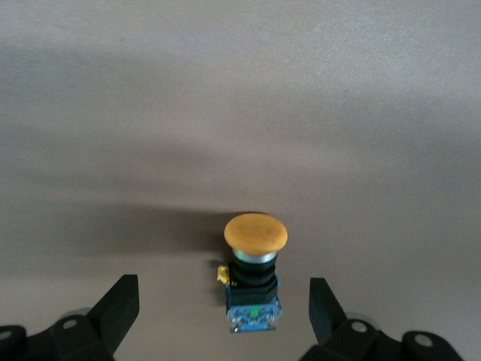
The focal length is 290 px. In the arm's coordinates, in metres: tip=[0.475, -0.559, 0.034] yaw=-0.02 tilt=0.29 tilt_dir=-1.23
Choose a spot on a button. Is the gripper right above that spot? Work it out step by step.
Button: pixel (253, 290)
Spot straight below the gripper: (222, 266)
Gap right in the picture ≈ 0.017 m
Gap up in the picture ≈ -0.006 m
Picture right, in the arm's axes = (cos(yaw), sin(yaw)) = (cos(-0.02), sin(-0.02)) = (1.000, -0.020)
Picture up, in the arm's axes = (-sin(yaw), cos(yaw)) = (0.020, 1.000)
Move = gap right × picture right + gap up × picture up = 0.017 × (1.000, -0.020) + (-0.006) × (0.020, 1.000) = (0.017, -0.006) m
Goal = tip + move = (0.475, -0.559) + (0.017, -0.006) = (0.492, -0.565) m
Length of the move = √(0.017² + (-0.006)²) = 0.018 m
Lined up (within 0.02 m)? 0.018 < 0.02, so yes
